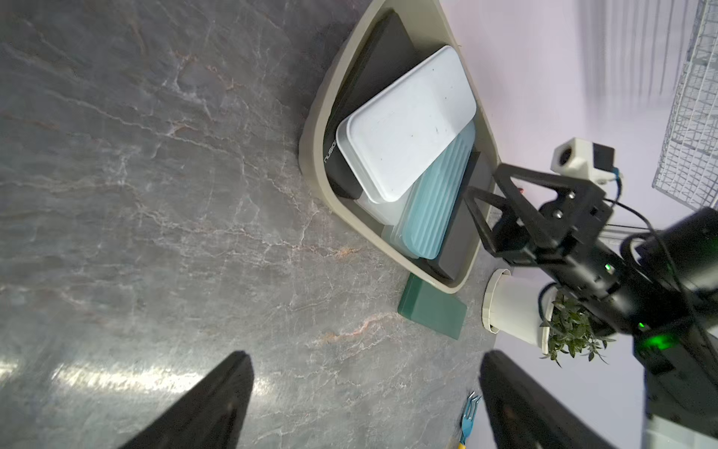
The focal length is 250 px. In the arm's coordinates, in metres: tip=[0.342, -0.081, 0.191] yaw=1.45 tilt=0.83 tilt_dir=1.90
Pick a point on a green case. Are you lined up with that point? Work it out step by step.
Green case: at (432, 307)
Going straight down, the gripper lands at: (220, 262)
Offset right in the image ~ 0.299 m
Offset up in the image ~ -0.129 m
Image right, in the arm's axes = (cos(yaw), sin(yaw)) = (cos(1.45), sin(1.45)) = (0.121, 0.993)
Image up, in the arm's axes = (-sin(yaw), cos(yaw)) = (-0.993, 0.121)
Move = offset right * image right + offset up * image up = 0.299 * (0.121, 0.993) + (-0.129) * (-0.993, 0.121) = (0.164, 0.281) m
New position = tip + move = (0.342, -0.081) + (0.164, 0.281) = (0.506, 0.200) m
Length of the move = sqrt(0.164**2 + 0.281**2) = 0.325 m
Lined up (within 0.02 m)? 0.325 >= 0.02, so no
